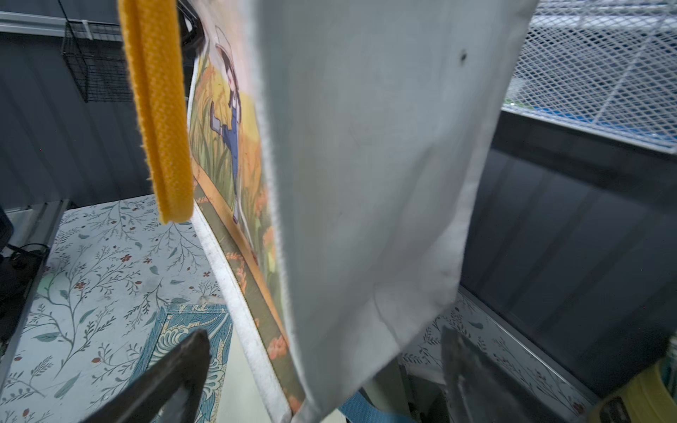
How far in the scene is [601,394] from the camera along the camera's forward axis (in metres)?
0.376

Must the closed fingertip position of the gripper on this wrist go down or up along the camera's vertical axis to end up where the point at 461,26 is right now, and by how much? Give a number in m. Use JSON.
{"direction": "up", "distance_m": 0.113}

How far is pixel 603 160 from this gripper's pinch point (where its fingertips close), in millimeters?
460

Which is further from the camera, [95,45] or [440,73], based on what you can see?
[95,45]

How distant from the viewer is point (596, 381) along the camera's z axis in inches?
15.19

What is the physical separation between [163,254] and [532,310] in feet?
2.451

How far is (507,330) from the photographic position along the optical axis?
1.446 ft

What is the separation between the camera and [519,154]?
0.406 meters

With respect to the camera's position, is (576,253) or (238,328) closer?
(238,328)

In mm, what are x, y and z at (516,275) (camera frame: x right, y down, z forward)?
(359, 122, 451)

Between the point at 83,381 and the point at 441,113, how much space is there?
516mm

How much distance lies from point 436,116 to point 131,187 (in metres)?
0.858

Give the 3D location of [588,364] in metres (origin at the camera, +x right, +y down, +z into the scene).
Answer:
(0.428, 0.241, 0.389)

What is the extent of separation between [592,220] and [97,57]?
3.212 feet

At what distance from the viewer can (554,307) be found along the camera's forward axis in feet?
1.351

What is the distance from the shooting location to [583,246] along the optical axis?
1.196 feet

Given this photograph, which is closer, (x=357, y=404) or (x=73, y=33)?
(x=357, y=404)

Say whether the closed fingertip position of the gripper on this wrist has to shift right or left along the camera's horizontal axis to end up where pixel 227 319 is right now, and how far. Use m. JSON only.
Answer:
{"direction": "left", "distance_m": 0.145}

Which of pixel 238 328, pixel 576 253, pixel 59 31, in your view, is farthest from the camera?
pixel 59 31

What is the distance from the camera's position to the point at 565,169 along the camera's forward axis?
1.188ft

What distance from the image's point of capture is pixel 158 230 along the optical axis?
0.573m

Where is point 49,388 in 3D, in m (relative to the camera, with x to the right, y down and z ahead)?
(-0.371, 0.226, 0.315)

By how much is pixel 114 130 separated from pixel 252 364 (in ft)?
2.423

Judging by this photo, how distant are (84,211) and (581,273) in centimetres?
104.9

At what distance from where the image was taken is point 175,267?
49.2cm

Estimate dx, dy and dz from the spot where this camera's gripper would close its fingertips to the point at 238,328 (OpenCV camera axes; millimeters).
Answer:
(-67, 33, 82)

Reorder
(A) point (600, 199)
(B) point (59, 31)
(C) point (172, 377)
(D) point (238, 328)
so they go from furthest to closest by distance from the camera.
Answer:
(B) point (59, 31) > (A) point (600, 199) > (D) point (238, 328) > (C) point (172, 377)
